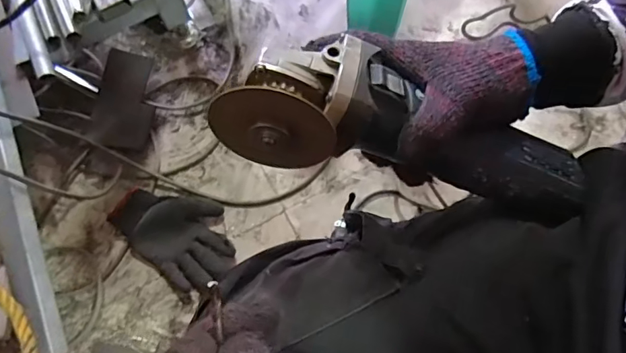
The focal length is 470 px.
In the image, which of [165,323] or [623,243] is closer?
[623,243]

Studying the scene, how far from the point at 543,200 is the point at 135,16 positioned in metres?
0.752

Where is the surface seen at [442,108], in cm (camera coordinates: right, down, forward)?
(8.6, -4.5, 31.4)

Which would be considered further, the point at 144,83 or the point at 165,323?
the point at 144,83

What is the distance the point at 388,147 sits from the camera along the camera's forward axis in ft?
1.142

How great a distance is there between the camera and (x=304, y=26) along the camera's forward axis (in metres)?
0.936

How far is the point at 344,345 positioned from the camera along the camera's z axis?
0.308m

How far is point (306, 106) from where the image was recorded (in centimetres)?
28.4

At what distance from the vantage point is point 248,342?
0.208 meters

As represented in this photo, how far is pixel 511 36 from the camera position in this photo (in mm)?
344

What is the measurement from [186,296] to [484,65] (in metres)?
0.613

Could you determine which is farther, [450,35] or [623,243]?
[450,35]

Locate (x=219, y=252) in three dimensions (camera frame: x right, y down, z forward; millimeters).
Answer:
(-155, 126, 782)

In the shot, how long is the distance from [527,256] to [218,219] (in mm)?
566

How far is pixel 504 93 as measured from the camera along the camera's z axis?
323mm

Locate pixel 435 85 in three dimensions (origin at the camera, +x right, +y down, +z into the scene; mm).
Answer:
(84, -63, 325)

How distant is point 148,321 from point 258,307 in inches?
23.58

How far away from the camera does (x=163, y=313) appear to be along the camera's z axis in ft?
2.498

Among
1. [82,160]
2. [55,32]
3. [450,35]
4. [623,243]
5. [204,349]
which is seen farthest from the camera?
[450,35]

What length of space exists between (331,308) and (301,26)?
72.9 centimetres

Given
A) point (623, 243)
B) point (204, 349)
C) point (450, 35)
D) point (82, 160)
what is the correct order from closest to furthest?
point (204, 349) → point (623, 243) → point (82, 160) → point (450, 35)

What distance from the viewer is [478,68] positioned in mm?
321

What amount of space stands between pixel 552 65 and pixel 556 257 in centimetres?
14.0
